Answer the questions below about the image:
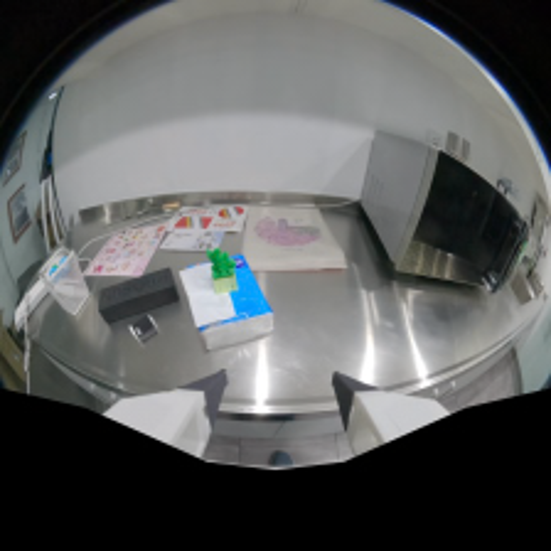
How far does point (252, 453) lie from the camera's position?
0.773 metres

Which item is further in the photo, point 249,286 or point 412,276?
point 412,276

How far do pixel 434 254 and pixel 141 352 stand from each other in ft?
2.346

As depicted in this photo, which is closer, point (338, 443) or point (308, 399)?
point (308, 399)

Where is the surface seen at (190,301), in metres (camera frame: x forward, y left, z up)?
(0.277, 0.116, -0.033)

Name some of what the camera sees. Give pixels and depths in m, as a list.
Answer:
- blue-and-white box [225, 301]: 0.287 m
- black block [136, 293]: 0.308 m
- microwave [451, 212]: 0.438 m
- green tree model [222, 266]: 0.277 m
- steel table [370, 333]: 0.319 m

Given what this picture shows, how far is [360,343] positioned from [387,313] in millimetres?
93

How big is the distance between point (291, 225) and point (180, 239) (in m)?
0.287

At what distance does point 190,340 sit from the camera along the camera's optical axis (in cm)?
29.3

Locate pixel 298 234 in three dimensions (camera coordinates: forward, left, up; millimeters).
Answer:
(517, -57, 103)

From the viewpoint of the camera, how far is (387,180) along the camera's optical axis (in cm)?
44.1

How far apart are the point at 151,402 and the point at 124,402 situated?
1.4 cm

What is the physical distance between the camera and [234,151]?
0.554m

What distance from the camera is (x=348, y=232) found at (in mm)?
561

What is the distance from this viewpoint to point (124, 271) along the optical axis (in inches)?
15.38

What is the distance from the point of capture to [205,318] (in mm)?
259

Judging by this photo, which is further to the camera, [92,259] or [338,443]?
[338,443]

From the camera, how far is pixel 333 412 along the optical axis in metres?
0.229
